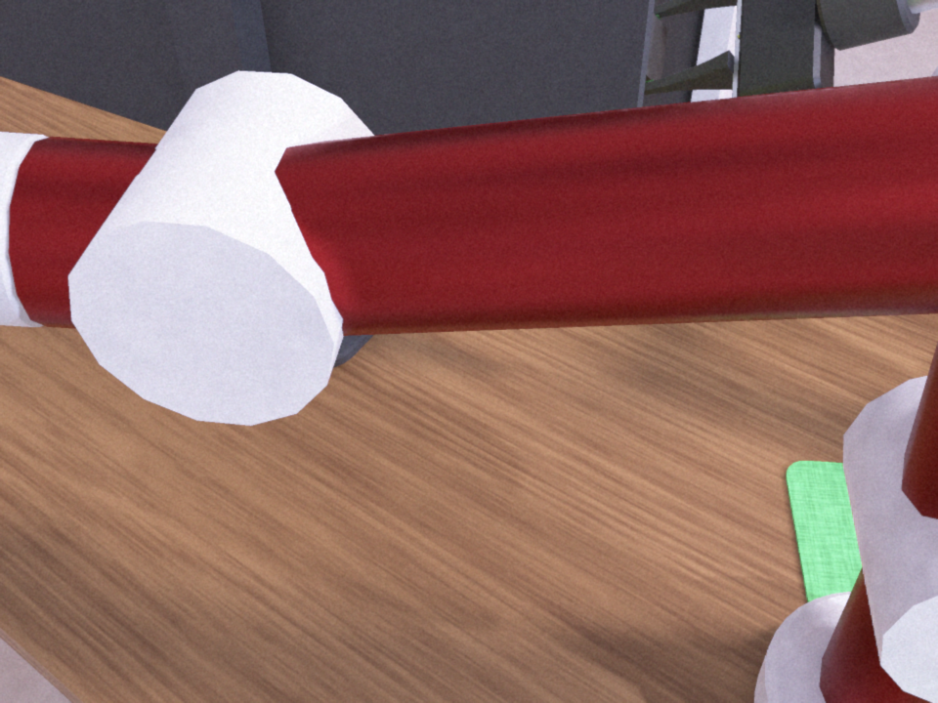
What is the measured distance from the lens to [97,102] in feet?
2.46

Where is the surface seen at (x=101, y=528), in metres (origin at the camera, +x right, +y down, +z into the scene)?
(-0.216, 0.104, 0.581)

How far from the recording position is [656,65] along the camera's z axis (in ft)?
2.40

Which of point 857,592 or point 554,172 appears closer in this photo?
point 554,172

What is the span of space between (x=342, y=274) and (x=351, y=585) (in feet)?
0.93

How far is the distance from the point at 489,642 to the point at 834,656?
174mm

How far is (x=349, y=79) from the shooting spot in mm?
607

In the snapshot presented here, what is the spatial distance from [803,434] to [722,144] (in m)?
0.40

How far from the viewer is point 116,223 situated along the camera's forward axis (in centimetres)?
30.4

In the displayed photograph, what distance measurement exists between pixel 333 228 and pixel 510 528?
12.17 inches

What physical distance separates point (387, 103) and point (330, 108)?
0.25 meters

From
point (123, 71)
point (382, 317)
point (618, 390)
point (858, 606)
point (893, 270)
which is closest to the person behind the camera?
point (893, 270)

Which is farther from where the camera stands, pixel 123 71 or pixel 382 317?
pixel 123 71

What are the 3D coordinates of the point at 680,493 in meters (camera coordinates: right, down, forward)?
(0.127, 0.085, 0.595)

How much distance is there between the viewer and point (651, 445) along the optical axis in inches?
24.54

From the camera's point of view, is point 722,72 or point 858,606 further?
point 722,72

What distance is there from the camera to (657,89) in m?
0.72

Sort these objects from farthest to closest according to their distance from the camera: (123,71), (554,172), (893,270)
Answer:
(123,71), (554,172), (893,270)

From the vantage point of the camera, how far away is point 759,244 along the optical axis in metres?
0.27

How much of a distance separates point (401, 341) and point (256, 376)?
36.5 centimetres

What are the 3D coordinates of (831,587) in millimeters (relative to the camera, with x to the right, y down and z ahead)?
(199, 129, 543)

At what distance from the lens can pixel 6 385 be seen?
671 mm

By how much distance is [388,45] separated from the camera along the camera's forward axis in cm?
57.5
